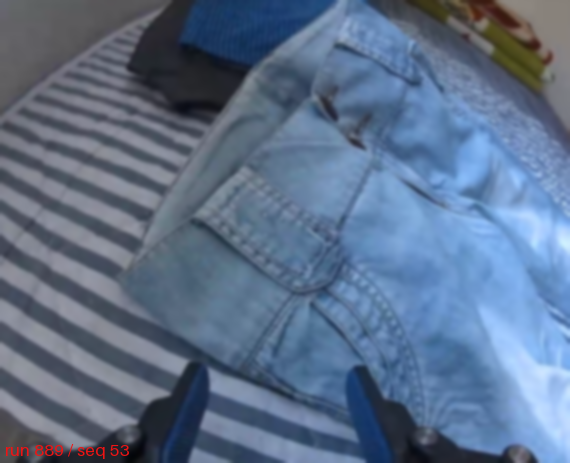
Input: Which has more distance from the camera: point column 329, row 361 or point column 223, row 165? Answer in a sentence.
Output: That would be point column 223, row 165.
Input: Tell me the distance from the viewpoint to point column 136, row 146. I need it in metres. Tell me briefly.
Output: Roughly 0.234 metres from the viewpoint.
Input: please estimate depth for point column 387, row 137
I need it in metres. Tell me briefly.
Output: Looks like 0.300 metres.
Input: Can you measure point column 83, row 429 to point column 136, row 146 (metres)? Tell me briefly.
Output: Around 0.199 metres, point to point.
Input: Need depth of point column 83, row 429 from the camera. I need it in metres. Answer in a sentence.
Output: Point column 83, row 429 sits about 0.126 metres away.
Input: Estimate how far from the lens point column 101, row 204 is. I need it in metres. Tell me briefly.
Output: 0.200 metres from the camera.
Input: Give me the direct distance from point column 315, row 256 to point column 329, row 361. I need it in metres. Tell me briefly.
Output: Around 0.063 metres, point to point.
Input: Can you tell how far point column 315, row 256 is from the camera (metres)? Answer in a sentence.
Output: The depth is 0.203 metres.
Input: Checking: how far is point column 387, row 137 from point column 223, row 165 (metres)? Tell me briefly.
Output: Just about 0.165 metres.
